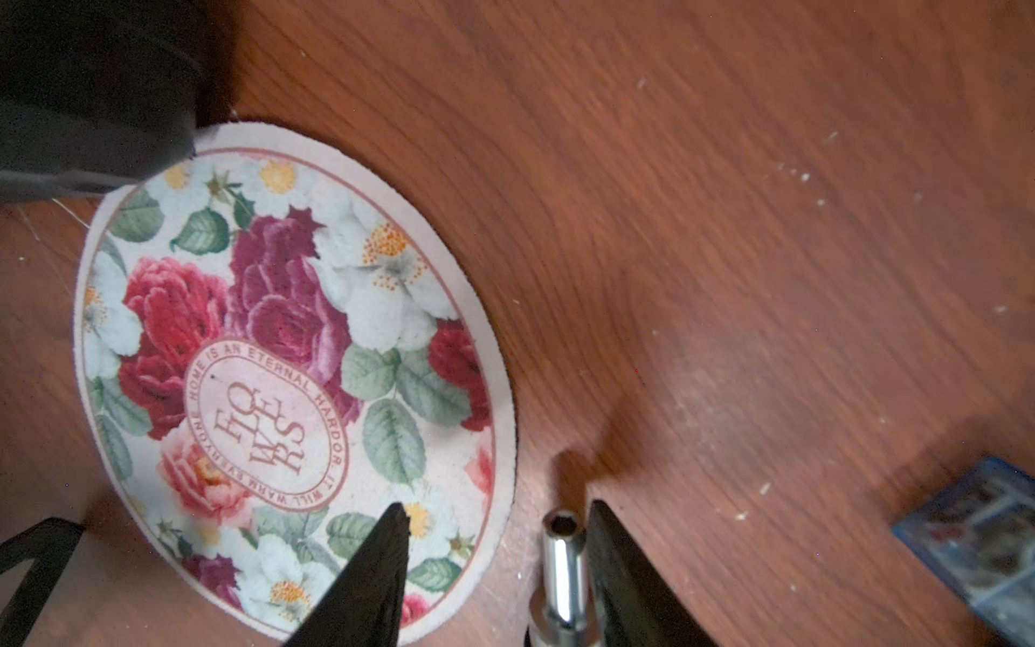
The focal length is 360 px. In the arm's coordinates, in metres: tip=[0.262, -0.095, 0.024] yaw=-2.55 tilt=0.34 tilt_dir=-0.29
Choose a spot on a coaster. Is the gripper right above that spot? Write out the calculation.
Coaster: pixel (292, 373)
Going straight down, the gripper lands at: (514, 491)
Error right in the picture ≈ -0.074 m
Error up in the picture ≈ 0.028 m
Picture right, in the arm's axes = (cos(yaw), sin(yaw)) = (cos(-2.55), sin(-2.55)) = (-0.830, -0.558)
Picture up, in the arm's axes = (-sin(yaw), cos(yaw)) = (0.558, -0.830)
Move = error right · picture right + error up · picture up = -0.074 · (-0.830, -0.558) + 0.028 · (0.558, -0.830) = (0.077, 0.018) m
Goal = tip + move = (0.262, -0.095) + (0.077, 0.018) = (0.339, -0.077) m
Distance to move = √(0.077² + 0.018²) = 0.079 m
Lined up (within 0.02 m)? 0.079 ≥ 0.02, so no
